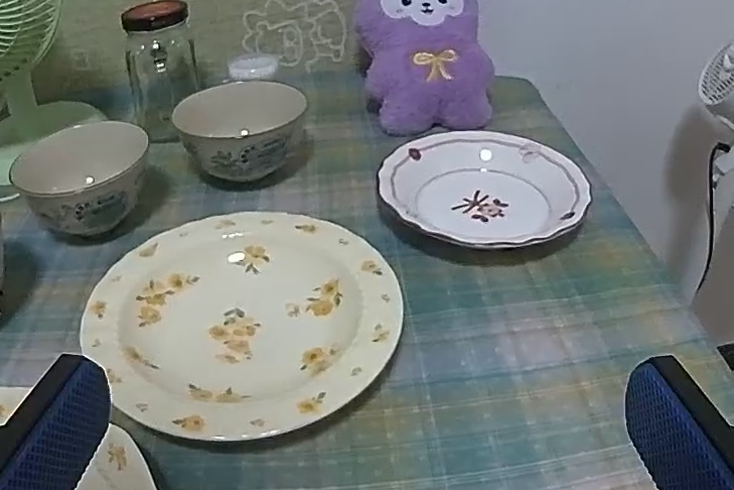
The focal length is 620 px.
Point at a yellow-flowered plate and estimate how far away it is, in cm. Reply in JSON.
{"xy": [257, 322], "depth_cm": 40.9}
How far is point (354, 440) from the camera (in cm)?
33.1
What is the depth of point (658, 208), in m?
0.933
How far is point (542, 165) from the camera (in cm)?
54.2
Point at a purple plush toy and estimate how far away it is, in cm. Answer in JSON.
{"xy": [430, 72], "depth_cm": 62.5}
